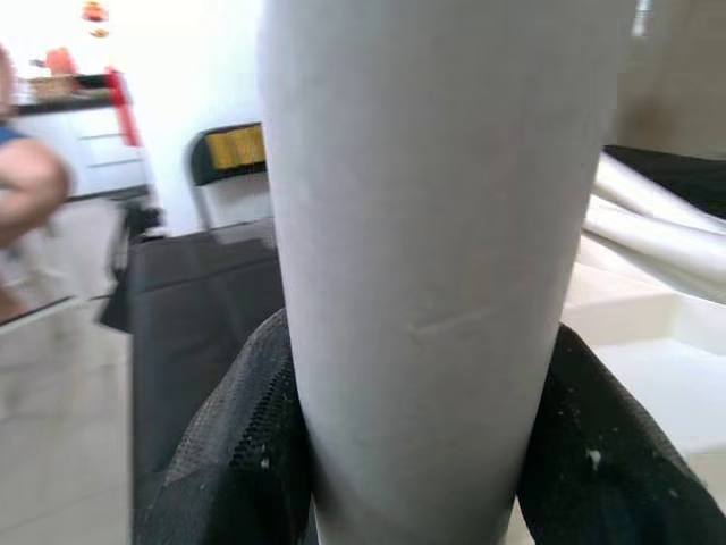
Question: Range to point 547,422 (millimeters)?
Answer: 64 mm

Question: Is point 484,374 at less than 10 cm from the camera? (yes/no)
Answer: yes

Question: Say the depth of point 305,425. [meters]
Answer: 0.064 m

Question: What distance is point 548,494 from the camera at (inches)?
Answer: 2.4 in

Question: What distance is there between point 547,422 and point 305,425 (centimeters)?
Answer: 3.4 cm

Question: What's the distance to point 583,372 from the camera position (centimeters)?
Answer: 6.4 cm

